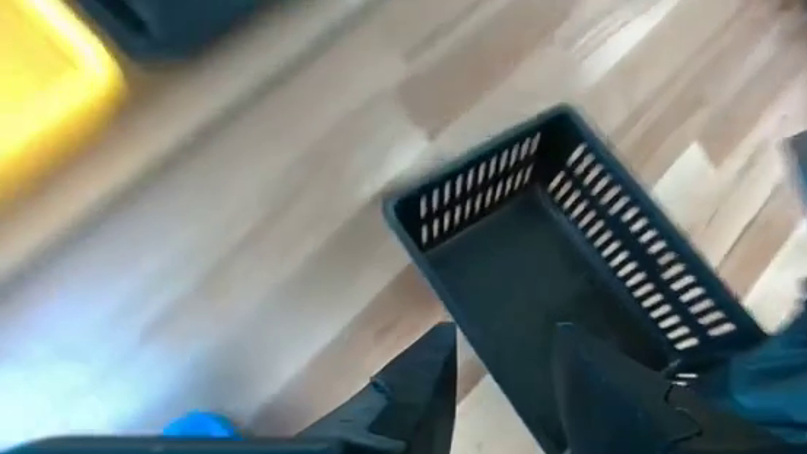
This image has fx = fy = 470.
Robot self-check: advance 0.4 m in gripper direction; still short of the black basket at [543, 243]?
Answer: no
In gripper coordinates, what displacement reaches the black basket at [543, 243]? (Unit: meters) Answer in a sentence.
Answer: The hand-frame displacement from the fingertips to the black basket at [543, 243] is 0.038 m to the right, 0.040 m down and 0.208 m forward.
